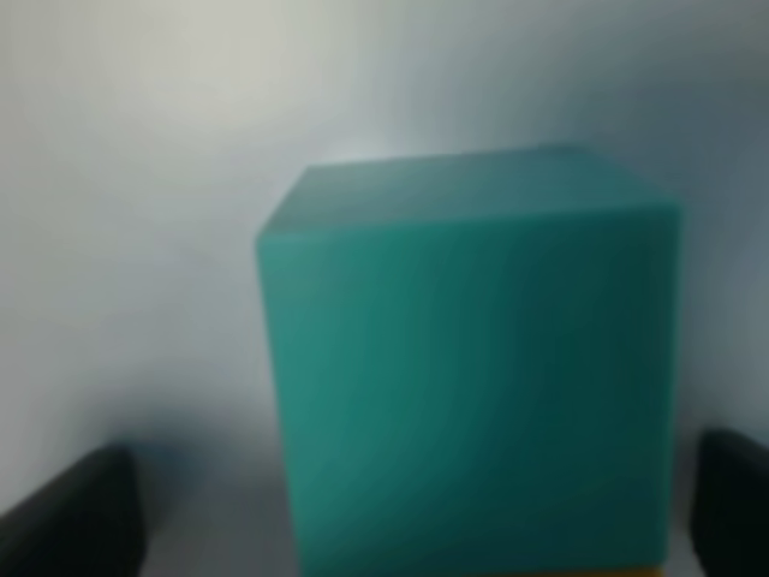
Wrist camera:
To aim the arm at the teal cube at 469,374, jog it 0 cm to the right and 4 cm up.
